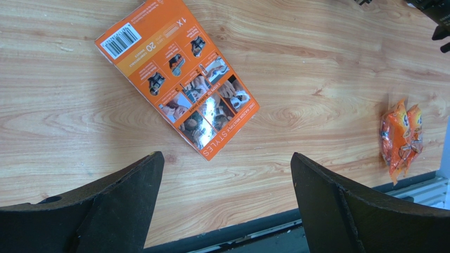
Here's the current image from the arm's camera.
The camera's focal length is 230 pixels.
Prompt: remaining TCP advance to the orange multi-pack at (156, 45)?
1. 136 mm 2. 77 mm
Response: 1

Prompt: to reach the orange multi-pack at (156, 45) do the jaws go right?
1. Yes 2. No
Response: 2

